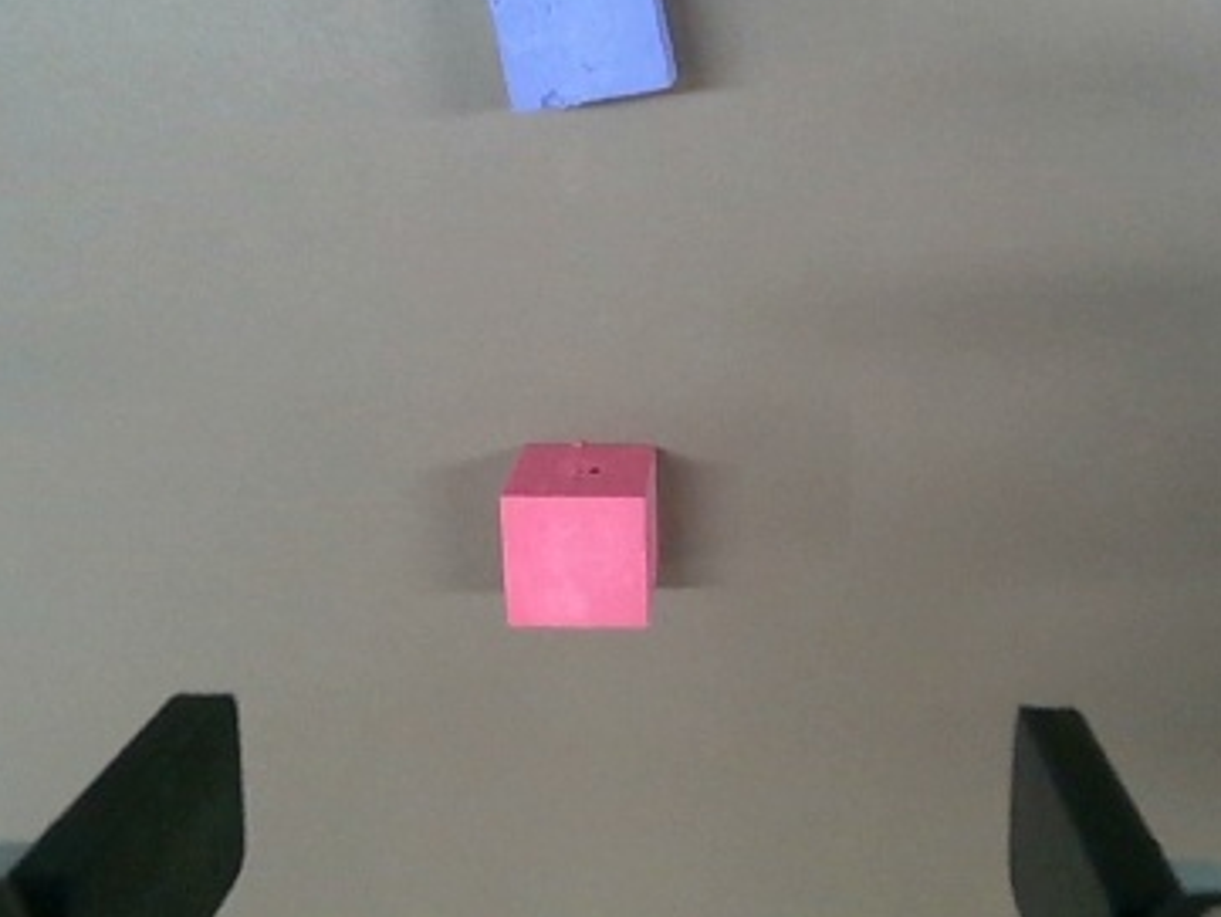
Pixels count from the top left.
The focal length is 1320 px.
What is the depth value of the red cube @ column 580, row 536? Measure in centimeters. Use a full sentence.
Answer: The z-distance from the camera to the red cube @ column 580, row 536 is 54 centimeters.
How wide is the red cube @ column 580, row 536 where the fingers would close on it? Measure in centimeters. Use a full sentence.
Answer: A gripper closing on the red cube @ column 580, row 536 needs an opening of about 7 centimeters.
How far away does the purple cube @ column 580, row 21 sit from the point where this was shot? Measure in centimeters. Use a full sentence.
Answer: From where the picture was taken, the purple cube @ column 580, row 21 is about 49 centimeters away.
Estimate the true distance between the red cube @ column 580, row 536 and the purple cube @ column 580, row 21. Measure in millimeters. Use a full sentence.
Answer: The actual distance between the red cube @ column 580, row 536 and the purple cube @ column 580, row 21 is close to 208 millimeters.
